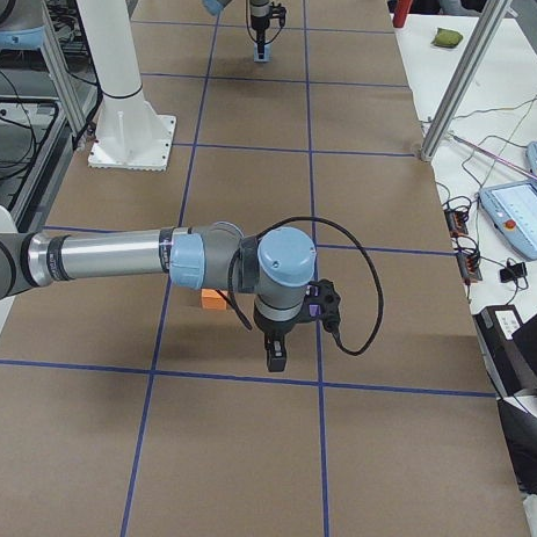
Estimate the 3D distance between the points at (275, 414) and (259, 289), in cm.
50.3
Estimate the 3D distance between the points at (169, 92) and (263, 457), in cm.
132.3
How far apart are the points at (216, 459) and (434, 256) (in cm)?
79.6
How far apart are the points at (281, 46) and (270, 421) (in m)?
1.54
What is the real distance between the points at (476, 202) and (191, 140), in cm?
99.6
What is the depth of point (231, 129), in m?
1.52
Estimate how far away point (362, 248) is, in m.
1.22
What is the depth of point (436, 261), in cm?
120.2
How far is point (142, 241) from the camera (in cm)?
70.2
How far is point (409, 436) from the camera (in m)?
0.94
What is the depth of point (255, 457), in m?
0.91
